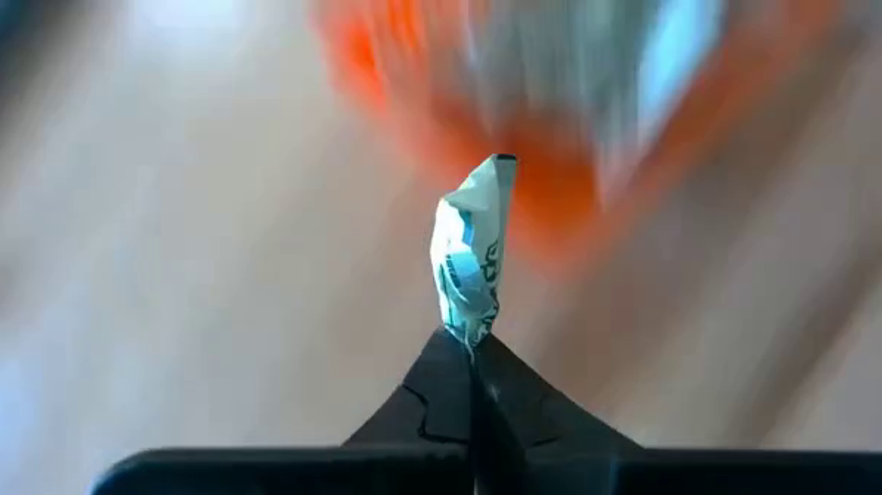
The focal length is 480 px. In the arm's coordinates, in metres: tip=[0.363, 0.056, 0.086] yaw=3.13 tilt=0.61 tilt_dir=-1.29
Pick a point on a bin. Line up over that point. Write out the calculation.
Bin: pixel (539, 133)
Where the gripper would land: (493, 366)
Gap right in the image: about 0.023 m
Gap up in the image: about 0.090 m
Image right, in the arm's axes = (cos(yaw), sin(yaw)) = (cos(3.13), sin(3.13)) = (-1.000, 0.012)
Image up, in the arm's axes = (-sin(yaw), cos(yaw)) = (-0.012, -1.000)
Move = gap right * image right + gap up * image up = 0.023 * (-1.000, 0.012) + 0.090 * (-0.012, -1.000) = (-0.024, -0.090) m
Goal = tip + move = (0.363, 0.056) + (-0.024, -0.090) = (0.339, -0.034) m
Length of the move = sqrt((-0.024)^2 + (-0.090)^2) = 0.093 m
Lined up before moving (within 0.02 m)? 0.093 >= 0.02, so no
